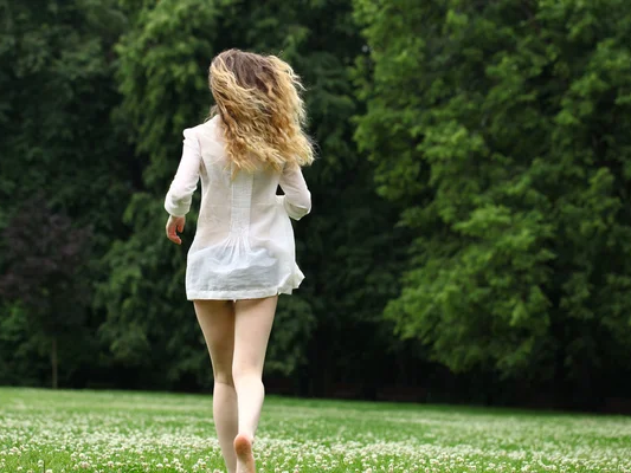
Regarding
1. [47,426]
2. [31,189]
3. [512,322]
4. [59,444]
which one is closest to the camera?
[59,444]

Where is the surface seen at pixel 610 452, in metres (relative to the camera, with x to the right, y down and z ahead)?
(2.82, 2.07, 10.35)

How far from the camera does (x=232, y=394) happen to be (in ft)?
17.9

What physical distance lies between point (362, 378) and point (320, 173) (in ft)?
27.4

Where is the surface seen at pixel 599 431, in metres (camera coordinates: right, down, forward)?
(4.40, 3.02, 16.75)

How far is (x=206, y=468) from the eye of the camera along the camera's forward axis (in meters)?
6.43

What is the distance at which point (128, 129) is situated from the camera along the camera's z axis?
1391 inches

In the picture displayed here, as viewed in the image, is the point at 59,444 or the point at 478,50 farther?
the point at 478,50

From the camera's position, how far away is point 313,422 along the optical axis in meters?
16.0

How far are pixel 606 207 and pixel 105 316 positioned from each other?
1741cm

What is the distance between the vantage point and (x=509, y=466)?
24.9 feet

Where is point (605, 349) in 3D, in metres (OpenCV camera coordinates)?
(7.31, 2.85, 27.26)

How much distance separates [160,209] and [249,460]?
2725 centimetres

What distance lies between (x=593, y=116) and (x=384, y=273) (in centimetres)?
845

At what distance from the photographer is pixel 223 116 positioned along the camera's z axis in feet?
17.5

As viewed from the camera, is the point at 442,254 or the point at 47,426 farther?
the point at 442,254

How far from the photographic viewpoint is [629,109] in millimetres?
25274

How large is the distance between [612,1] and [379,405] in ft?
38.7

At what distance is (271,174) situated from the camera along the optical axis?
5377 mm

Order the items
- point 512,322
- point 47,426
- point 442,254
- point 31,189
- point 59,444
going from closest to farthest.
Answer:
1. point 59,444
2. point 47,426
3. point 512,322
4. point 442,254
5. point 31,189

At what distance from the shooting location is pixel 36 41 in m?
33.9

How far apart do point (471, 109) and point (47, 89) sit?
15.3 metres

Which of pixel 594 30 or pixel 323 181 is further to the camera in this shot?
pixel 323 181
